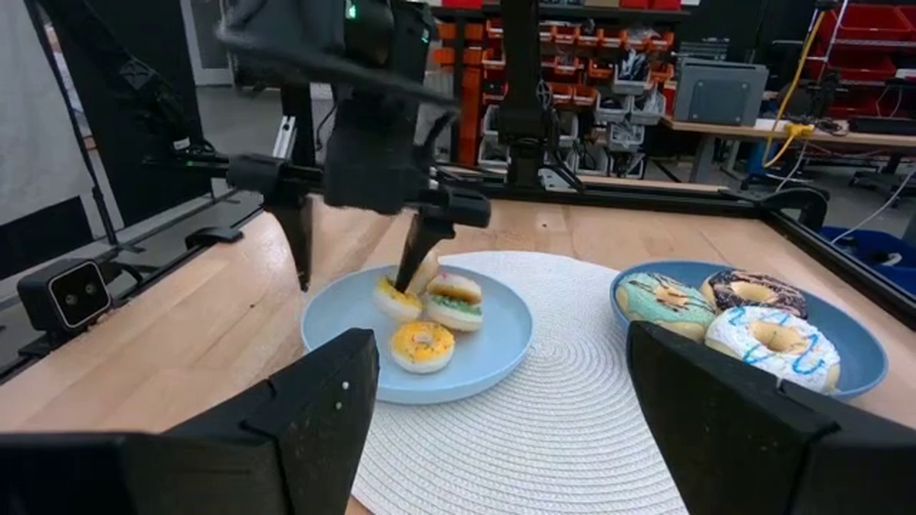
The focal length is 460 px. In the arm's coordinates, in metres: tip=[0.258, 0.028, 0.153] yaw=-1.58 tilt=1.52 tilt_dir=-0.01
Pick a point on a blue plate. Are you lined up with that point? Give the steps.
Blue plate: at (863, 358)
Spot straight below the gripper: below the picture
Offset right in the picture ~ 0.292 m
Offset up in the picture ~ 0.188 m
Picture right, in the arm's axes = (cos(yaw), sin(yaw)) = (cos(-1.58), sin(-1.58)) = (-0.009, -1.000)
Picture up, in the arm's axes = (-sin(yaw), cos(yaw)) = (1.000, -0.009)
Move = offset right * picture right + offset up * picture up = 0.292 * (-0.009, -1.000) + 0.188 * (1.000, -0.009) = (0.185, -0.294) m
New position = tip + move = (0.258, 0.028) + (0.185, -0.294) = (0.443, -0.266) m
Distance to move = sqrt(0.185**2 + (-0.294)**2) = 0.347 m
Lined up (within 0.02 m)? 0.347 >= 0.02, so no
